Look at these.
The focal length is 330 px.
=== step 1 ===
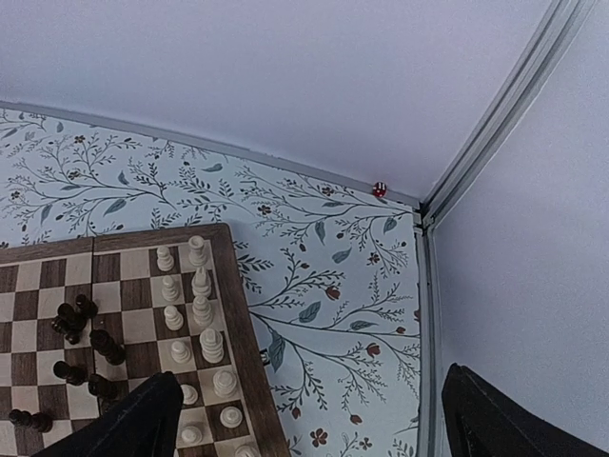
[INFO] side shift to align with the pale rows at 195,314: Left: 9cm.
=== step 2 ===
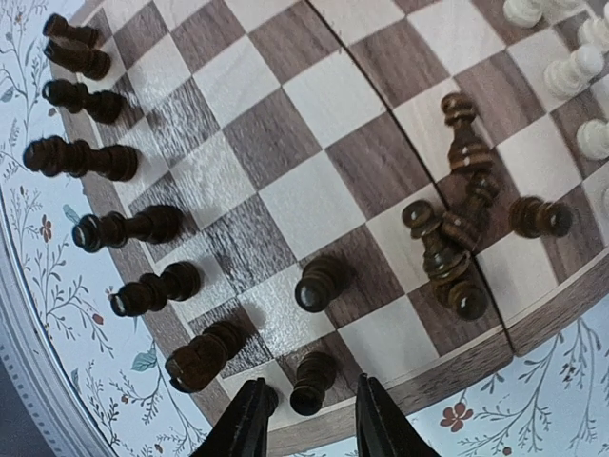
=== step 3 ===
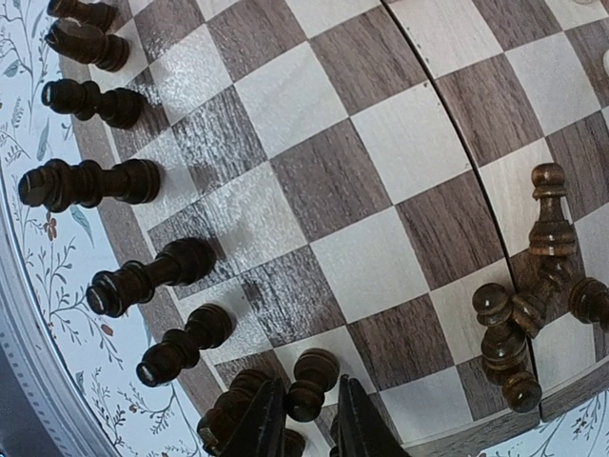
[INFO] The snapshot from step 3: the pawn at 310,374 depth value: 10cm.
